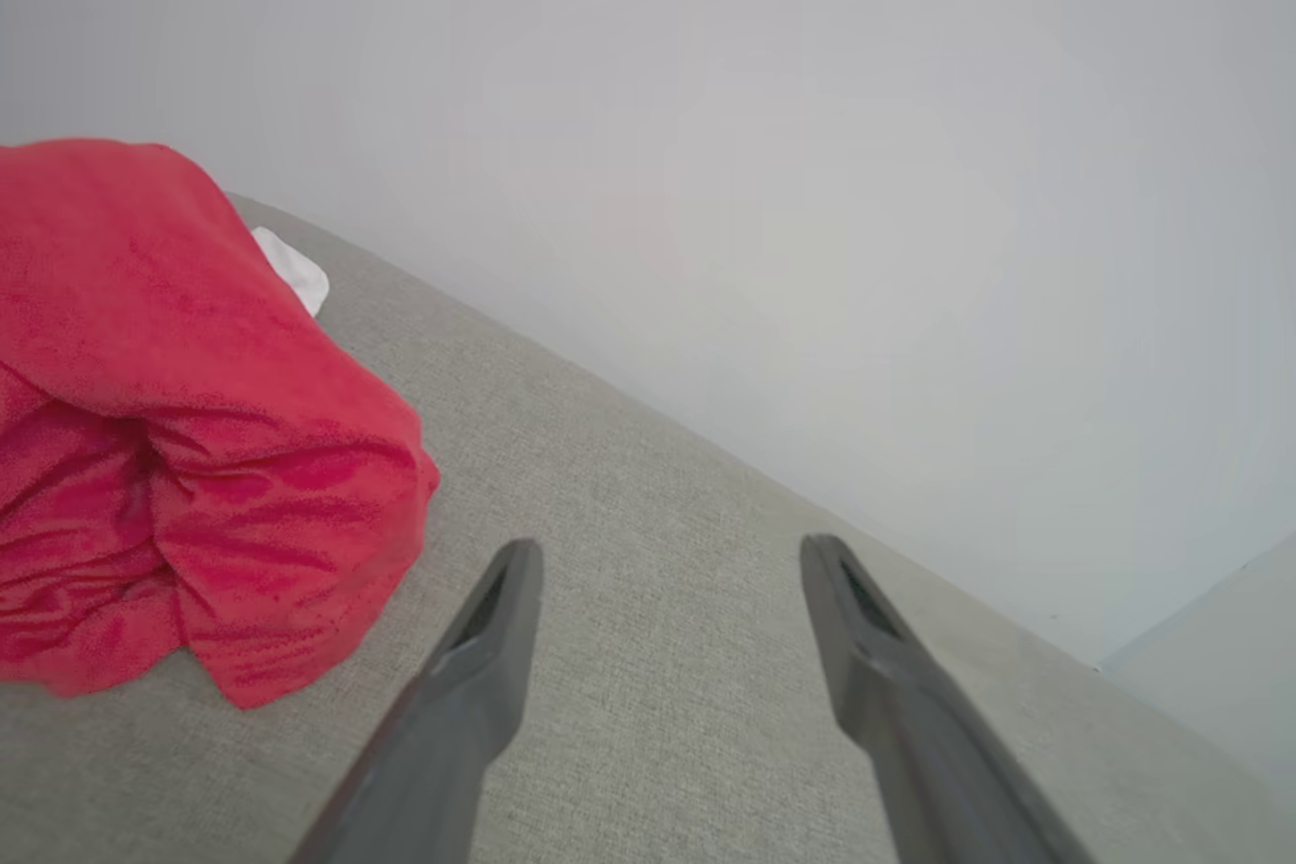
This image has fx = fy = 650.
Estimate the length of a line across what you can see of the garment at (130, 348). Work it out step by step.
Real span ≈ 14.3 cm
Endpoints: (104, 688), (146, 145)
Span in the image = √((146 - 104)² + (688 - 145)²) = 545 px
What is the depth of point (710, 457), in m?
0.423
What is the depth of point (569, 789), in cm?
21.3
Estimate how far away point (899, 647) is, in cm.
7.7
